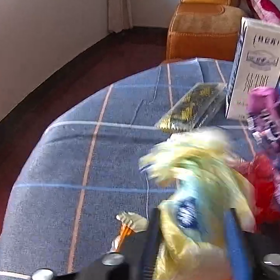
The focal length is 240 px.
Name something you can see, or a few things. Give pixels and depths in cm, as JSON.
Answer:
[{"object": "tall white milk carton", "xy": [256, 73], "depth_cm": 24.9}, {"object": "blue checked tablecloth", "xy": [70, 165], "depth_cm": 24.0}, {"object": "dark patterned packet", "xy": [193, 108], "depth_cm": 29.2}]

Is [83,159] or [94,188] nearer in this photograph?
[94,188]

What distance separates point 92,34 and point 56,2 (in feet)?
2.041

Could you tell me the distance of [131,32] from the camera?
2.470m

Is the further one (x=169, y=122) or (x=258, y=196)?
(x=169, y=122)

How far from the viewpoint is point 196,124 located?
0.275m

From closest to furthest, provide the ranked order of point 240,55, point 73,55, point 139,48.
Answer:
point 240,55
point 73,55
point 139,48

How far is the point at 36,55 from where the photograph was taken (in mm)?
1446

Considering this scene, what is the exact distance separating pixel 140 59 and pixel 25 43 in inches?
42.17

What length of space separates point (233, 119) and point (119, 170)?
165 mm

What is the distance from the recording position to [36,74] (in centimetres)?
149.7

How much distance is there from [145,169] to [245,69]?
0.163m

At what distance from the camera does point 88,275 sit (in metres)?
0.067

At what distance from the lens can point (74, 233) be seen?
0.185 m

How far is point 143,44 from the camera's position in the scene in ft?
7.751

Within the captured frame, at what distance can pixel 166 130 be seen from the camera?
0.280 m

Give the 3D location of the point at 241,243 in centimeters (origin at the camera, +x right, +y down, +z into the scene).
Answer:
(3.7, 4.0, 7.9)

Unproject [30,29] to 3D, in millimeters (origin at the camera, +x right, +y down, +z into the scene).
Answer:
(-749, -713, 1315)
